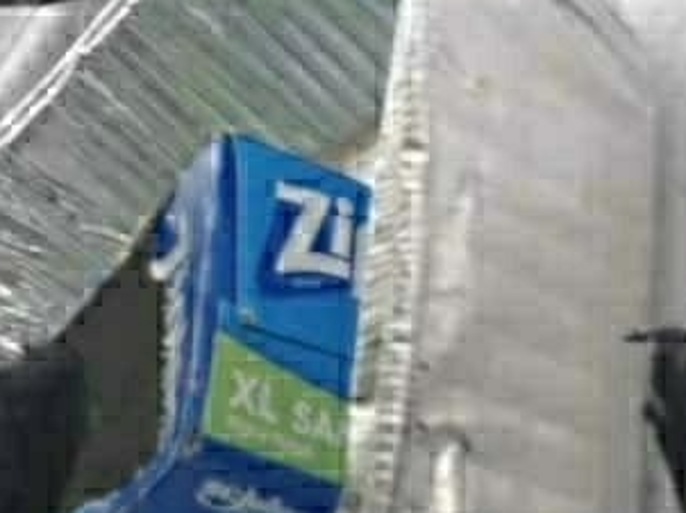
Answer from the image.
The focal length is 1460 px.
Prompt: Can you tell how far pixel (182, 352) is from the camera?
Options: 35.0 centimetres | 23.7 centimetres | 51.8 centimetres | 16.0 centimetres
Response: 23.7 centimetres

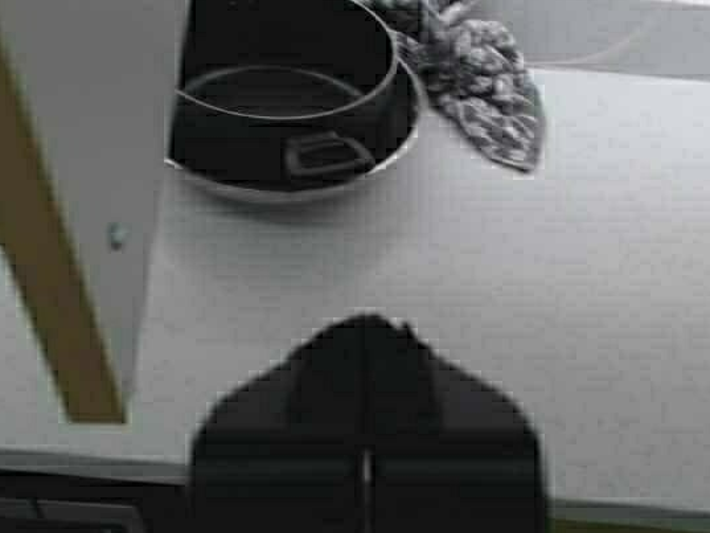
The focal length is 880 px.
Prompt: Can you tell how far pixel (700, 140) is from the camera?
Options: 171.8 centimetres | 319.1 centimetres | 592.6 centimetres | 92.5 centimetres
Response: 92.5 centimetres

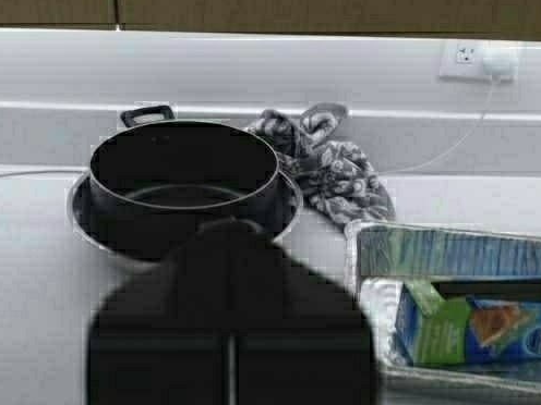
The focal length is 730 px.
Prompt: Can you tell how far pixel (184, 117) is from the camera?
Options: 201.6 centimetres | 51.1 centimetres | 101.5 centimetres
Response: 101.5 centimetres

